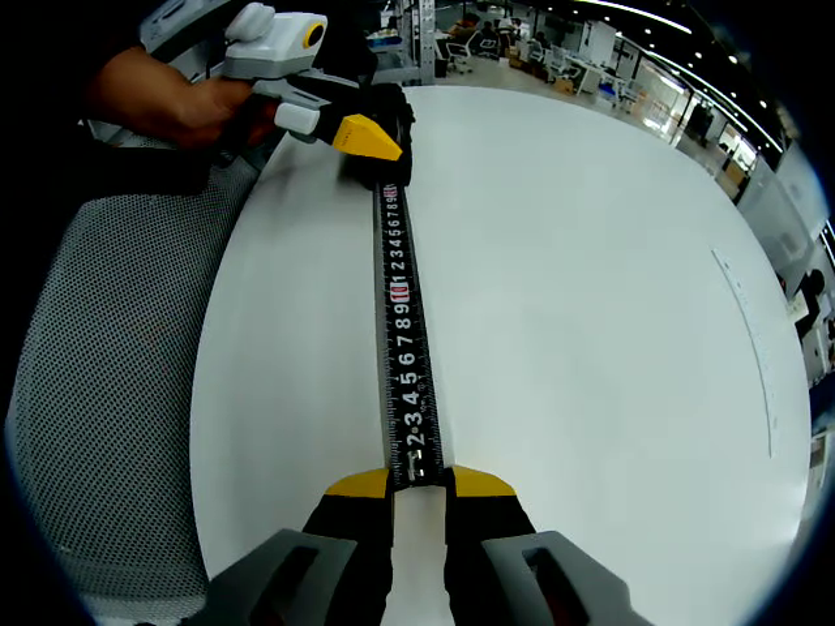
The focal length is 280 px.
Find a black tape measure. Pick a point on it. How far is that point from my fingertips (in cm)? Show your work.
Where the fingertips would meet: pixel (428, 457), depth ≈ 12.5 cm
Black tape measure: pixel (415, 462), depth ≈ 10.7 cm
Ahead = object depth - fingertip depth = 10.7 - 12.5 = -1.8 cm
Right of the fingertips ≈ -0.6 cm
Down from the fingertips ≈ -0.7 cm
Total distance = sqrt(ahead^2 + right^2 + down^2) = sqrt((-1.8)^2 + (-0.6)^2 + (-0.7)^2) = 2.0 cm
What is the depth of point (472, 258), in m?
0.179
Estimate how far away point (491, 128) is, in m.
0.262
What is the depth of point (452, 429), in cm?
13.6
